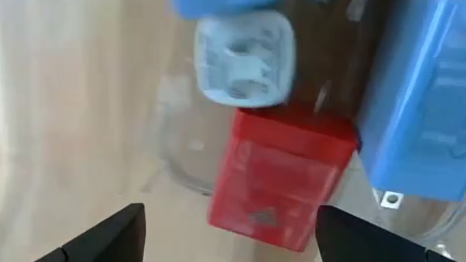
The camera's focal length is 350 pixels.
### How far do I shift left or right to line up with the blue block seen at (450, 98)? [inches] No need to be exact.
right: 2 in

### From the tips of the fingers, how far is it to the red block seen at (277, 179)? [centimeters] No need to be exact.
approximately 4 cm

